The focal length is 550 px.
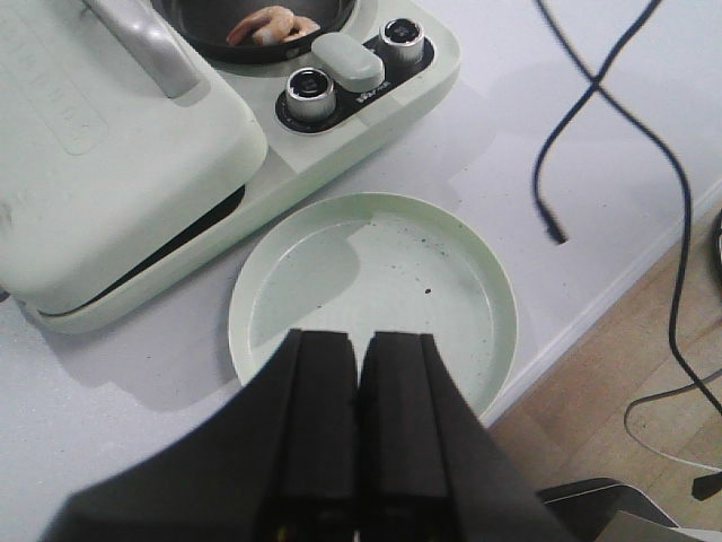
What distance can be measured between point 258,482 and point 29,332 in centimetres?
36.9

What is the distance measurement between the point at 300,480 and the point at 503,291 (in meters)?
0.310

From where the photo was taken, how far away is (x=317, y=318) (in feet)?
1.219

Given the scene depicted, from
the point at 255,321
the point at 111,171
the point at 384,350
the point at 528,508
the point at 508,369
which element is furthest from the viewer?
the point at 255,321

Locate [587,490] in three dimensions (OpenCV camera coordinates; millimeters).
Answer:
(391, 425, 970)

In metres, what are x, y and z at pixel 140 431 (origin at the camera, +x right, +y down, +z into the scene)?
(-0.135, 0.113, 0.339)

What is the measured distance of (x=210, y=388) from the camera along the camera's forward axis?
0.351m

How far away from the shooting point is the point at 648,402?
1.101 metres

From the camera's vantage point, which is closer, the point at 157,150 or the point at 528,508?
the point at 528,508

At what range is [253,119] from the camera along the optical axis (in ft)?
1.055

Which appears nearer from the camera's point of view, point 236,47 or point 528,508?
point 528,508

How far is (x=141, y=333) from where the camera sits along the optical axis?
37.0 cm

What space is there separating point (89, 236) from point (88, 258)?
0.037 ft

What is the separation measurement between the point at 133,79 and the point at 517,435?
0.984 m

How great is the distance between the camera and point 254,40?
42.3cm

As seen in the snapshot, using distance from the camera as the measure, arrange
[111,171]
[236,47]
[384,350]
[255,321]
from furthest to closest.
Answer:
[236,47] → [255,321] → [111,171] → [384,350]

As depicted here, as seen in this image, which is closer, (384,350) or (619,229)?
(384,350)

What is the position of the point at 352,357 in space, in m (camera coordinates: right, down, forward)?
(-0.002, 0.021, 0.106)

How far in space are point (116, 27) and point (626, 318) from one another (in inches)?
45.97

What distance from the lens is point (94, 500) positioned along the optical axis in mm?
63

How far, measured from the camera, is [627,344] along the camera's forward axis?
1.164m

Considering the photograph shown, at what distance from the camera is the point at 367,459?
80 mm

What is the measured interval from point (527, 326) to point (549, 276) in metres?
0.044
